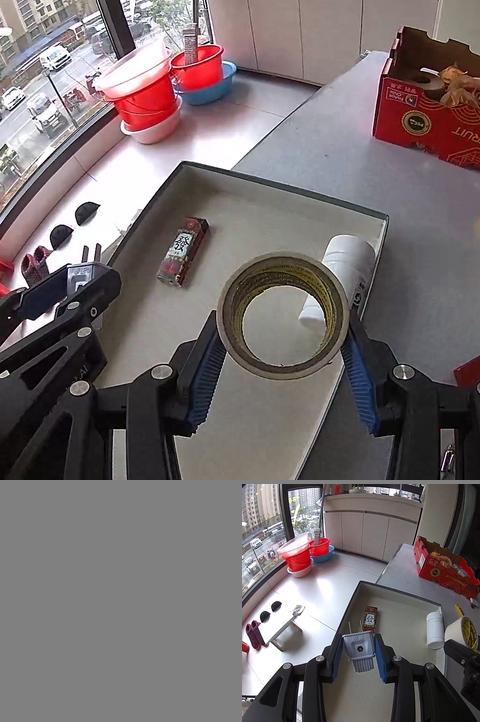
The front-to-back separation from the white bottle at <347, 257> back to the tray at <280, 196> is 62mm.
The front-to-back separation from point <239, 423> back to point <160, 283> is 72mm.
The front-to-back separation from point <109, 310> back to point <239, 81> is 1210mm.
The front-to-back separation from point <333, 308> back to point <299, 176> is 186mm.
Taking depth into account, the white bottle at <347, 257> and the tray at <280, 196> are 89mm apart.
The distance from the camera to point <323, 212> is 237mm.
